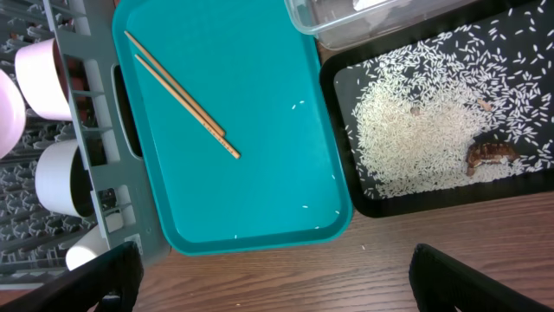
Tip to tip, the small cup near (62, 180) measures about 9.8 cm.
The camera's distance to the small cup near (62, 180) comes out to 35.2 cm.
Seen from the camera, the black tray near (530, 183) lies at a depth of 27.9 cm.
